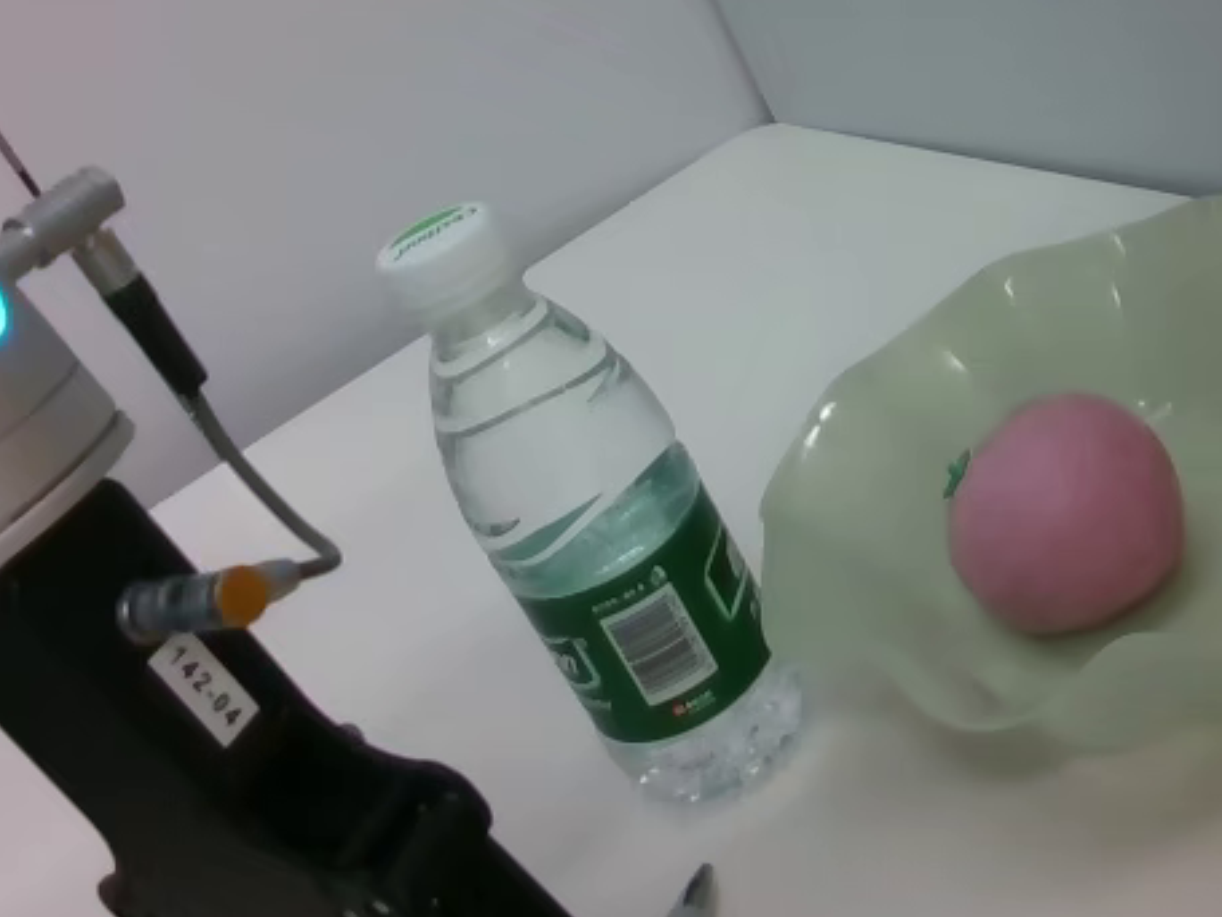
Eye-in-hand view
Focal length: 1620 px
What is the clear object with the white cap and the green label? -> It is a plastic water bottle.
Estimate depth: the peach at 1065,510. Roughly is fine. -> The camera sees the peach at 1065,510 at a depth of 43 cm.
how far away is the bottle at 590,526 from the camera in this shot
Roughly is fine. -> The bottle at 590,526 is at a depth of 42 cm.
How wide does the hand have to open to take the peach at 1065,510? Roughly is fine. -> In reality, the peach at 1065,510 is 7 cm wide.
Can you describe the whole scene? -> A clear plastic bottle with a green label stands on a white surface next to a pale green bowl with a wavy rim. A round pink object that looks like a fruit or a toy fruit sits in the bowl. Part of a black and silver robot arm with a cable shows on the left, and plain walls are behind.
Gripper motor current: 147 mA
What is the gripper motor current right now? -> The gripper motor current is 147 mA.
Looking at the picture, what's the actual width of the bottle at 590,526? Roughly is fine. -> A gripper closing on the bottle at 590,526 needs an opening of about 6 cm.
